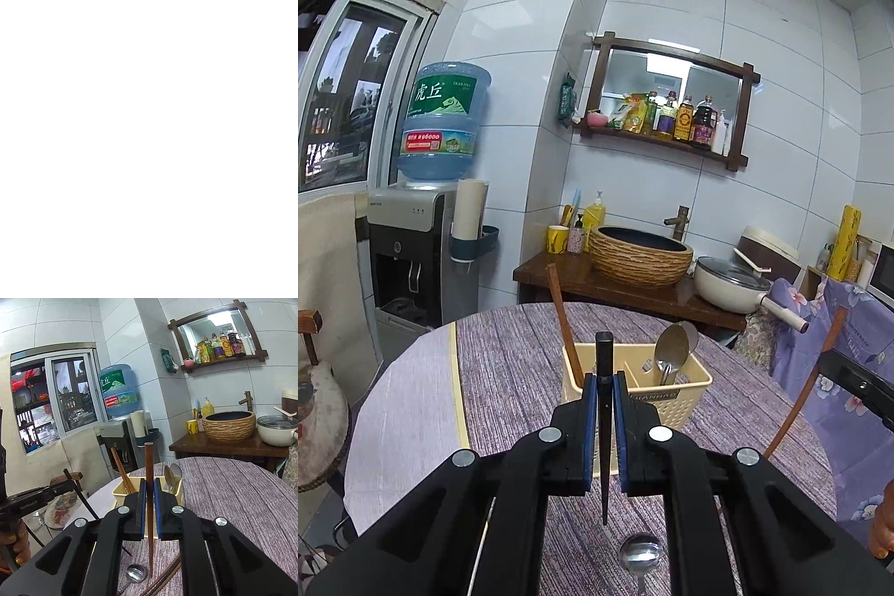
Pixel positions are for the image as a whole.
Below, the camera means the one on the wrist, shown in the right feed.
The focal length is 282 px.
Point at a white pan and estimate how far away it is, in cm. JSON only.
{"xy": [731, 284], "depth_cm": 80.9}
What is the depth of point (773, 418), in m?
0.435
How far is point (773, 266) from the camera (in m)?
0.945
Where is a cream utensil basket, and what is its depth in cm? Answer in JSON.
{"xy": [688, 390], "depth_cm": 25.5}
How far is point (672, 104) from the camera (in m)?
0.929
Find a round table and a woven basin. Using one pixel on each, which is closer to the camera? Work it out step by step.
Round table: at (512, 367), depth ~ 44.7 cm
Woven basin: at (640, 255), depth ~ 84.5 cm
Depths: 44.7 < 84.5
Closer to the camera: round table
